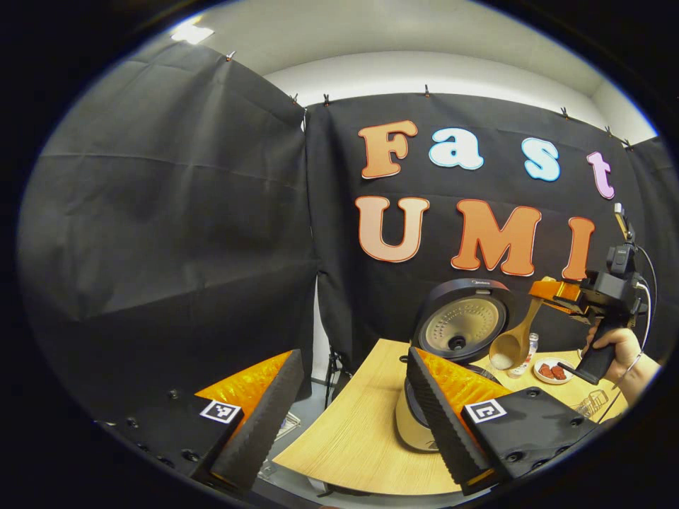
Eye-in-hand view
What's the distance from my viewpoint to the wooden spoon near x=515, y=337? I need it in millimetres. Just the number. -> 274
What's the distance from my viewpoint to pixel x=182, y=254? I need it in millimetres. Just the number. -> 494
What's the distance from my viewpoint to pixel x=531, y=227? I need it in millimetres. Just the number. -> 642
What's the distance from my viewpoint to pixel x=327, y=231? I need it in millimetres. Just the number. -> 1056
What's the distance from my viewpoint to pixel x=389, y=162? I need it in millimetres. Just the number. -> 888
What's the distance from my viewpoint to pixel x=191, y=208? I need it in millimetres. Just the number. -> 516
